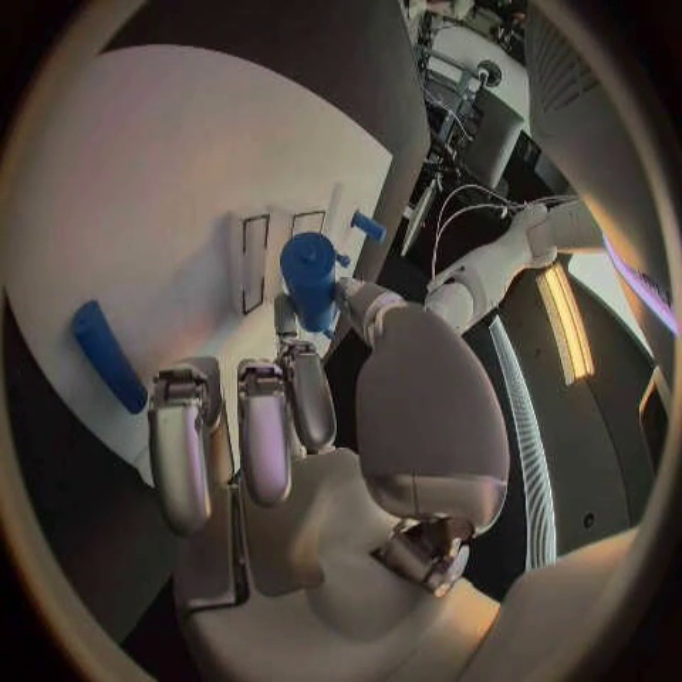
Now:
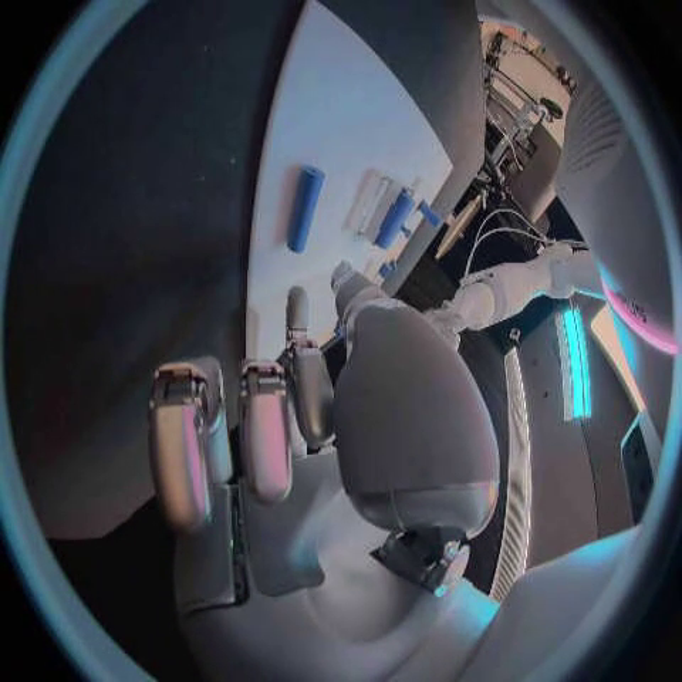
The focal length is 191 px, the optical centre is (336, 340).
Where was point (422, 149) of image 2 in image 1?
[328, 146]
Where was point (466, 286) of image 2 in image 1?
[435, 291]
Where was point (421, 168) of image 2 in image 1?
[337, 173]
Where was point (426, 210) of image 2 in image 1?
[363, 226]
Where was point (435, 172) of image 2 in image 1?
[366, 171]
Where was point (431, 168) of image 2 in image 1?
[356, 168]
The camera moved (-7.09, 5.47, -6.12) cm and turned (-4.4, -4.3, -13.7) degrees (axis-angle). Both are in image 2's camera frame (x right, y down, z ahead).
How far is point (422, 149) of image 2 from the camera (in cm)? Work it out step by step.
Match in image 1: (328, 146)
Lens distortion: too large to triangulate
Depth by eye ≈ 17.2 cm
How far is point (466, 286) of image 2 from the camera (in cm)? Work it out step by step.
Match in image 1: (435, 291)
Lens distortion: too large to triangulate
Depth by eye ≈ 39.0 cm
